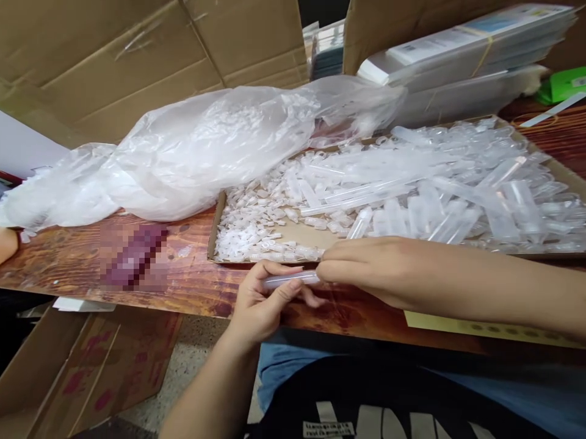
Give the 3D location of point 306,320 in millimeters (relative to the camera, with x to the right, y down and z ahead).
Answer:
(16, 168, 253)

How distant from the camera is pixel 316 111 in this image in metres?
0.239

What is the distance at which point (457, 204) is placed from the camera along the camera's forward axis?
285 millimetres

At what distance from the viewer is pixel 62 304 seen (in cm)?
31.9

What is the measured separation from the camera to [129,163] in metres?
0.199

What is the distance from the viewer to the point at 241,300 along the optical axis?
20.7 centimetres

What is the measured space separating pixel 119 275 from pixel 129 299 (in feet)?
0.244

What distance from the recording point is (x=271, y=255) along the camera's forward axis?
29.1 cm

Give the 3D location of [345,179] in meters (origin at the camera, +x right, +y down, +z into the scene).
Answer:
(0.077, -0.083, 0.335)

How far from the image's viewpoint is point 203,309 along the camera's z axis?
0.271 metres

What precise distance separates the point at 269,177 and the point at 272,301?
0.299 meters

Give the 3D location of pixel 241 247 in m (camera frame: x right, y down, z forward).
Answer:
(-0.084, 0.061, 0.309)

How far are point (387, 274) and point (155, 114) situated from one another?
0.323 meters

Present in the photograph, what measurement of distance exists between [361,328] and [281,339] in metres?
0.207

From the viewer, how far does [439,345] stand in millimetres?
237

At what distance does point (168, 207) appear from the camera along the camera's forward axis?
334 mm

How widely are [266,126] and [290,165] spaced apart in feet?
0.541

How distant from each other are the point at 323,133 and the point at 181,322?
1.221 m
